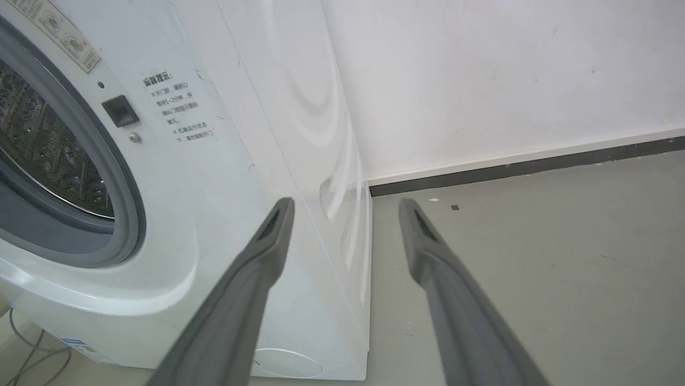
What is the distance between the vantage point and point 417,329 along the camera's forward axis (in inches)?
18.79

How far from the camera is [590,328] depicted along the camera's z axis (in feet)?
1.312

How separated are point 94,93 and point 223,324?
0.243m

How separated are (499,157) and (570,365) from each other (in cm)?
49.6

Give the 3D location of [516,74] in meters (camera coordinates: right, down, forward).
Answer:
(0.409, -0.270, 0.595)

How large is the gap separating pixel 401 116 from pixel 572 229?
0.461 m

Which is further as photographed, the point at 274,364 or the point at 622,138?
the point at 622,138

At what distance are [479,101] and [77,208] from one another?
33.34 inches

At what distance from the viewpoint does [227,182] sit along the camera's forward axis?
207 mm

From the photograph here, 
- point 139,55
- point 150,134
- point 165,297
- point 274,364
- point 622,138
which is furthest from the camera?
point 622,138

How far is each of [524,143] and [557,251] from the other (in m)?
0.297

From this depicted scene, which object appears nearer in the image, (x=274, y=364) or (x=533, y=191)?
(x=274, y=364)

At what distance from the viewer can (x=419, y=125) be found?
2.267 feet

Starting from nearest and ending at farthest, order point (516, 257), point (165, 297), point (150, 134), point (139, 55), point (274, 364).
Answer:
point (139, 55)
point (150, 134)
point (165, 297)
point (274, 364)
point (516, 257)

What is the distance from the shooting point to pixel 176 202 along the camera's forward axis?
0.840 feet

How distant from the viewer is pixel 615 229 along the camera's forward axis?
0.519 metres

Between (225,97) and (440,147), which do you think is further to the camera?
(440,147)

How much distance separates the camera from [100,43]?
157mm

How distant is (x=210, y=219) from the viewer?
0.233 m

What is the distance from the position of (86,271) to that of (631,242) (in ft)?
3.117

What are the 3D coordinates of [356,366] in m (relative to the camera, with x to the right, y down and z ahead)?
(0.024, 0.260, 0.384)

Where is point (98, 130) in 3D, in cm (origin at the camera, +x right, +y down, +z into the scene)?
(-20.9, -5.2, 22.1)

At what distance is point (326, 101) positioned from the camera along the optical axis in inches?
17.73
